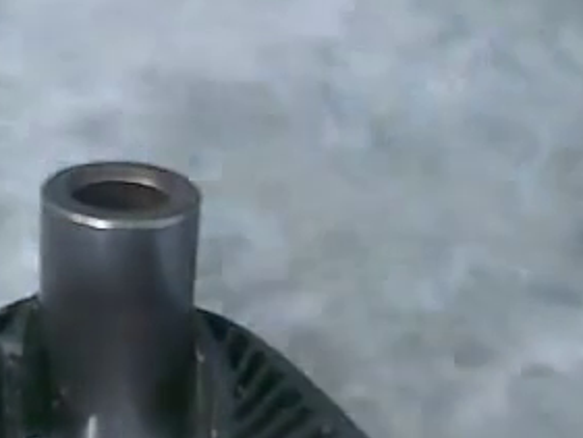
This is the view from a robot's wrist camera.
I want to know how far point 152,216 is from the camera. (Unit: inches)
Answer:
4.2 inches
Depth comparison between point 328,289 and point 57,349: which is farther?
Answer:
point 328,289
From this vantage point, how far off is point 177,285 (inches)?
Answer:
4.4 inches
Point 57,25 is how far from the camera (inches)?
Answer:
5.3 inches
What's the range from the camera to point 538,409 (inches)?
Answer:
6.4 inches
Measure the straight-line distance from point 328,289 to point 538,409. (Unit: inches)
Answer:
1.6 inches
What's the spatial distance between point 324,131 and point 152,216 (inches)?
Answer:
1.8 inches
